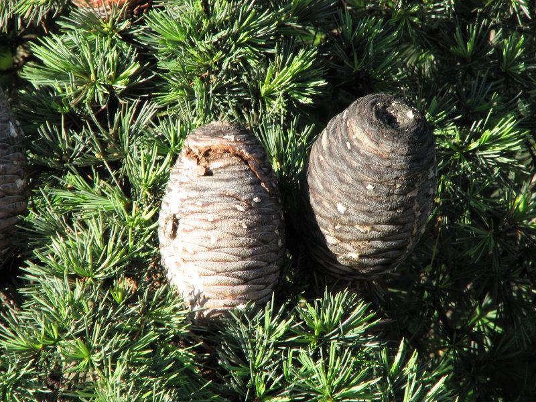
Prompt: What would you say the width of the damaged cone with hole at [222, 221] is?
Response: 5.3 centimeters

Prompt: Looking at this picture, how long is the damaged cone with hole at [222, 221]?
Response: 8.2 centimeters

